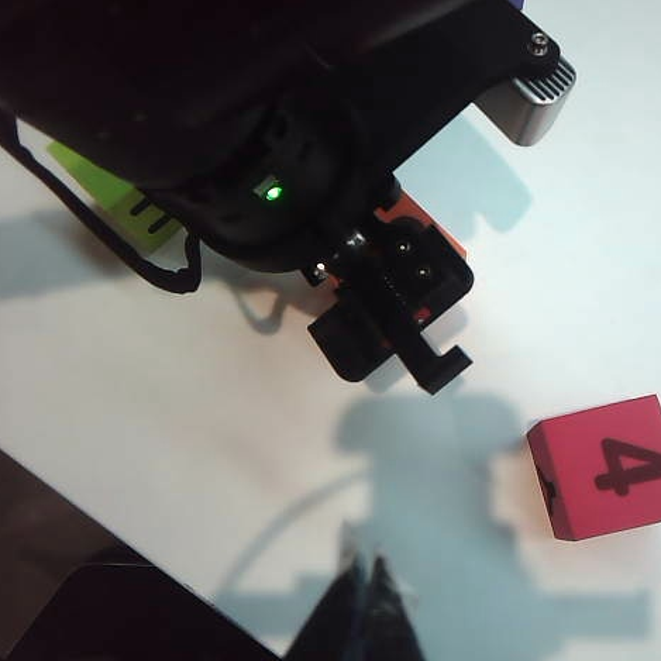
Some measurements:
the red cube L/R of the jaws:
right
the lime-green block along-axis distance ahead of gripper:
24 centimeters
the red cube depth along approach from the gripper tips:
13 centimeters
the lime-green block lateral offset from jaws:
left 14 centimeters
